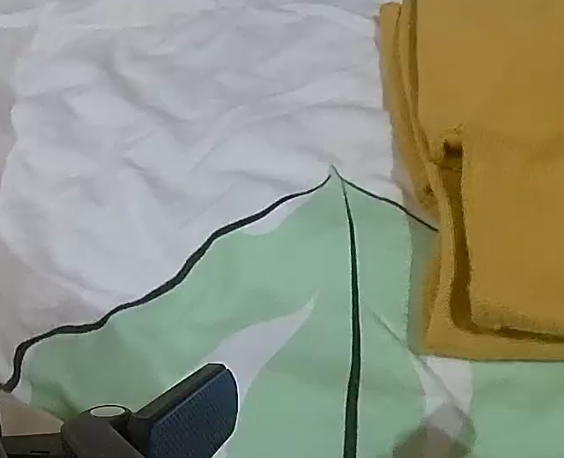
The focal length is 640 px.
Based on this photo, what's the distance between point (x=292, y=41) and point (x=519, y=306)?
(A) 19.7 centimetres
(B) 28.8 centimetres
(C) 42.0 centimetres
(A) 19.7 centimetres
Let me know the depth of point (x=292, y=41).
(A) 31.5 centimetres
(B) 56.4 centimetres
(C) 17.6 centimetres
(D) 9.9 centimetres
(A) 31.5 centimetres
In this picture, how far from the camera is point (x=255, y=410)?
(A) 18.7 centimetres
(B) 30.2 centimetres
(A) 18.7 centimetres
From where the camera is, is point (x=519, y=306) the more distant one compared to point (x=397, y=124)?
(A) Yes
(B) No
(B) No
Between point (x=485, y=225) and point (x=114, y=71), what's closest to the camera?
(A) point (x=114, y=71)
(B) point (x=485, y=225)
(B) point (x=485, y=225)
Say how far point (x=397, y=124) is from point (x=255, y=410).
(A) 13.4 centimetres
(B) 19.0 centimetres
(A) 13.4 centimetres
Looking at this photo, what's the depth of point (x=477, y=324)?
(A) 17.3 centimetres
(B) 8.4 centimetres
(A) 17.3 centimetres
